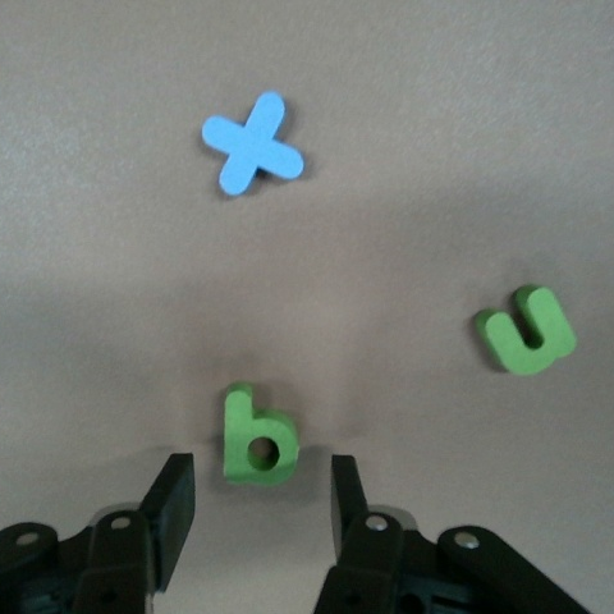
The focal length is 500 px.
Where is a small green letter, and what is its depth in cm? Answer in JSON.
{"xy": [250, 425], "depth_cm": 15.5}
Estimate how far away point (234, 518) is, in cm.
17.1
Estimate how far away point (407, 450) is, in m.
0.167
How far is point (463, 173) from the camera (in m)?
0.148
